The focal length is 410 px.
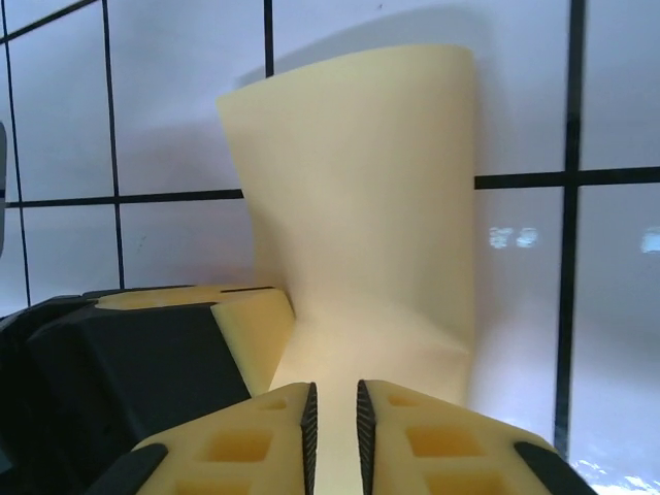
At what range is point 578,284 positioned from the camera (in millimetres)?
110

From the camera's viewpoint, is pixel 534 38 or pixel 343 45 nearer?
pixel 534 38

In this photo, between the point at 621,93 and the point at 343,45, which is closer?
the point at 621,93

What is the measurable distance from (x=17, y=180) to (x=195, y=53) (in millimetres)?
169

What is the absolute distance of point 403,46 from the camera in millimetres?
122

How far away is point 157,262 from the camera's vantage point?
0.195 metres

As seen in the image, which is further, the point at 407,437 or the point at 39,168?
the point at 39,168

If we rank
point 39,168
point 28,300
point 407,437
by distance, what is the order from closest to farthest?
point 407,437 → point 39,168 → point 28,300

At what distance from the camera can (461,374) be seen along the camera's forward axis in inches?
5.01

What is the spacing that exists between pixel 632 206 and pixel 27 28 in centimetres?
30.7

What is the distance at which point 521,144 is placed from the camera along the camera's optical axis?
0.114 meters

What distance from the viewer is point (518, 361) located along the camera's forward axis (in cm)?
11.9

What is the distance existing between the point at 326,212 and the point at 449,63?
0.196 ft

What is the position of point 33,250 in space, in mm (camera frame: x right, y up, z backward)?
(-186, 1, -253)

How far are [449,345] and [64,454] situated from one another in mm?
109

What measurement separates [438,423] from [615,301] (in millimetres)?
70

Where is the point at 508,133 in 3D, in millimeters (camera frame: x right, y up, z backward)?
(51, 34, -115)

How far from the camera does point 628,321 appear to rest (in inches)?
4.14

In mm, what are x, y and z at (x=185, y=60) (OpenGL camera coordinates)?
(-62, 83, -174)

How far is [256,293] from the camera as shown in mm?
143

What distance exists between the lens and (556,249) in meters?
0.112

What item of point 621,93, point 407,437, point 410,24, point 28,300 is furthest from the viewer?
point 28,300

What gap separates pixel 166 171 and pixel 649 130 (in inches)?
6.95
